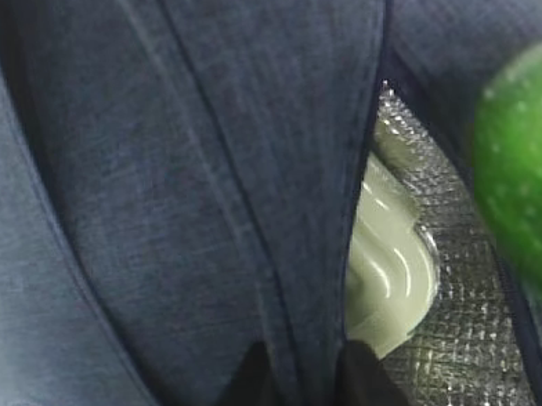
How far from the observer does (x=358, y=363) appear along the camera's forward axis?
4.12 inches

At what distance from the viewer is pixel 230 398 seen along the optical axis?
95mm

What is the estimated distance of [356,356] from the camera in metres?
0.108

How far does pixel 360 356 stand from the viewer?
107mm
